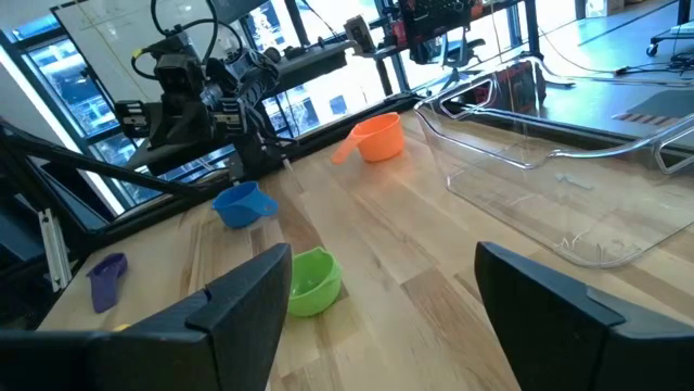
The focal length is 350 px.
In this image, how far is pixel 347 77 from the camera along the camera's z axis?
303.0 centimetres

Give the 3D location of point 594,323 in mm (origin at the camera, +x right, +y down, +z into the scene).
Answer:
(42, 22, 60)

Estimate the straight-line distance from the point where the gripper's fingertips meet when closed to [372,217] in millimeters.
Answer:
337

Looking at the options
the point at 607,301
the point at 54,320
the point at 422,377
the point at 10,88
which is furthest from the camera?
the point at 10,88

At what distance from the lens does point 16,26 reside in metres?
2.66

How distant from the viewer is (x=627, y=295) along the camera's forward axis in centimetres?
24.4

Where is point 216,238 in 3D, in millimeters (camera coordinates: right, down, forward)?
(-214, 64, 549)

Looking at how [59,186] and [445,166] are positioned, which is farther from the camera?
[59,186]

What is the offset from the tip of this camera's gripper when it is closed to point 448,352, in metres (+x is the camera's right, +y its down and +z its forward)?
(0.059, 0.094, 0.145)

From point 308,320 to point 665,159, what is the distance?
376 mm

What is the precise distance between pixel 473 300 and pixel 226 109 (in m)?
0.47

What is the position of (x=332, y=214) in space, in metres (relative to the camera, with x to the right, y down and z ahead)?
(-0.029, 0.024, 0.490)

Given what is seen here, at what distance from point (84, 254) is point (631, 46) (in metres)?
4.09

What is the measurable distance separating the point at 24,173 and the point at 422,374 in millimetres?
732

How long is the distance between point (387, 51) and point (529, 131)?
203.9 centimetres

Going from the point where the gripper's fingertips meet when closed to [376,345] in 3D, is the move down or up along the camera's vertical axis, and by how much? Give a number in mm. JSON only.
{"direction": "down", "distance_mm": 100}

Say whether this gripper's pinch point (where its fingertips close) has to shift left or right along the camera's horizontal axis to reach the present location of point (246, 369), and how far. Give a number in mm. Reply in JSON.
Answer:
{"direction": "left", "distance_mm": 33}

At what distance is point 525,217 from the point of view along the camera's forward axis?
1.145 feet

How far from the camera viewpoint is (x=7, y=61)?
264.5 cm

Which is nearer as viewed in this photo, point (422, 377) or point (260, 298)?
point (260, 298)

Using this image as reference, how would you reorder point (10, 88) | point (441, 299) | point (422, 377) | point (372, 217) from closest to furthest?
point (422, 377) < point (441, 299) < point (372, 217) < point (10, 88)

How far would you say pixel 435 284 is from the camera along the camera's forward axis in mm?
314

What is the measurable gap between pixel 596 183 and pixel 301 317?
326mm

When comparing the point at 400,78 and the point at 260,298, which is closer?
the point at 260,298

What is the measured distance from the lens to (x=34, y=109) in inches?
108.49

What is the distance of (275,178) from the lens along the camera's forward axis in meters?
0.69

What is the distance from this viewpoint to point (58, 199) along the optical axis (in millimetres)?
637
